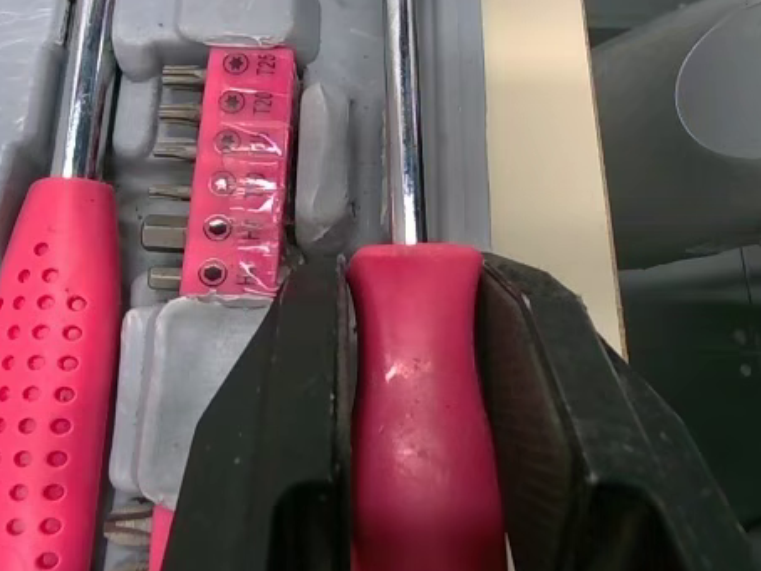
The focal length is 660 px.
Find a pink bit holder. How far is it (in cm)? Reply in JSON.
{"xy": [232, 169], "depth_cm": 11.2}
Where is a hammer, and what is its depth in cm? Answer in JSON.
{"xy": [67, 313], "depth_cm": 10.3}
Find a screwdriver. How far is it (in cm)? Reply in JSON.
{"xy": [401, 61], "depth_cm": 11.1}
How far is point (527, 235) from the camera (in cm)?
13.0
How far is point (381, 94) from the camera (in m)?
0.121
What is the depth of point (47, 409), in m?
0.099
